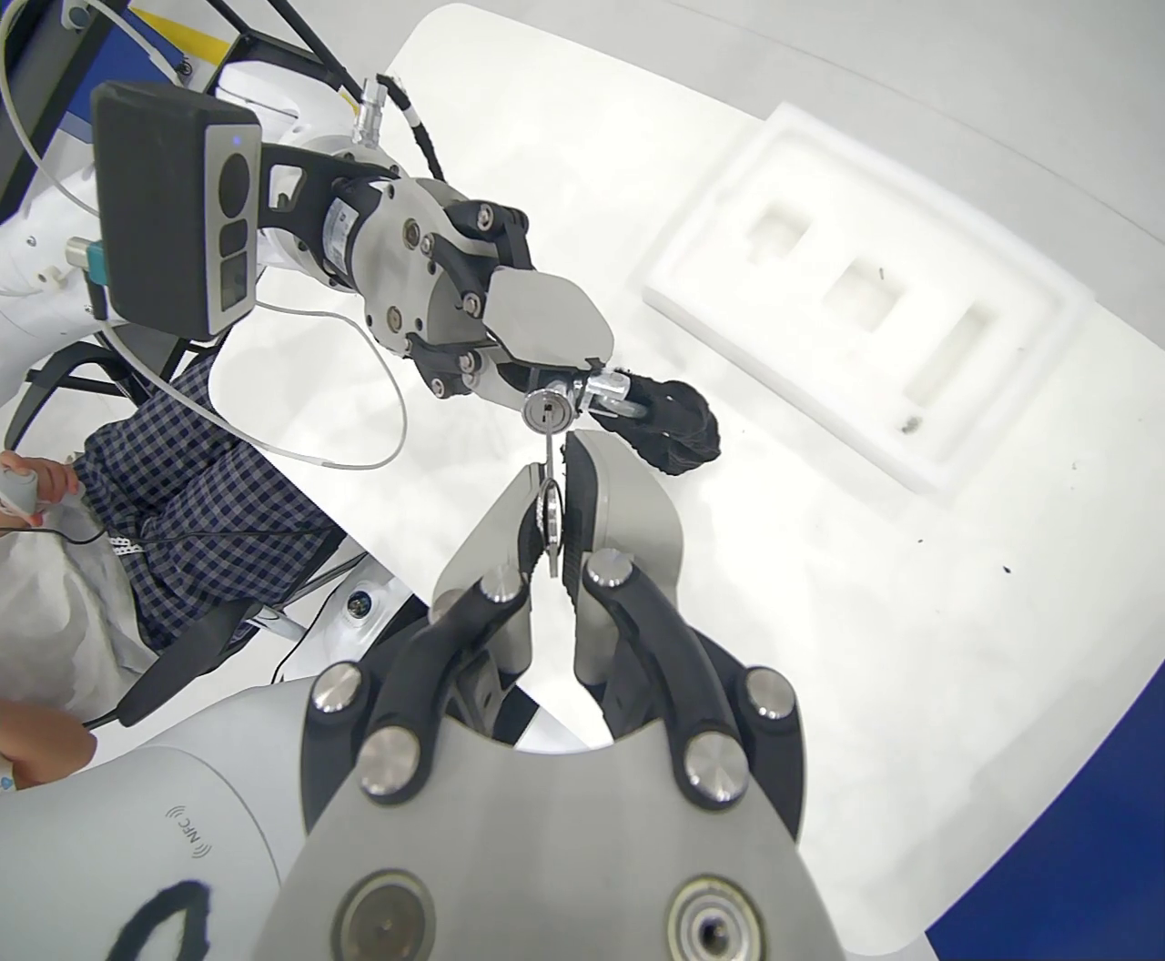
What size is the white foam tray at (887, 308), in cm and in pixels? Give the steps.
True span ≈ 32.1 cm
Edges: (710, 183), (1023, 404)
Span in pixels = √((1023 - 710)² + (404 - 183)²) = 383 px
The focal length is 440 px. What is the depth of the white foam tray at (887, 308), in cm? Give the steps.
Depth = focal length × true span / span in pixels = 440 × 32.1 / 383 = 36.9 cm
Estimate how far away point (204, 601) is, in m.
0.61
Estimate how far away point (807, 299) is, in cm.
36.7
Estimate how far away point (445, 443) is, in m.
0.48
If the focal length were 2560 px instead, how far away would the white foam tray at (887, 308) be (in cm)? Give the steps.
Depth = focal length × true span / span in pixels = 2560 × 32.1 / 383 = 214.6 cm
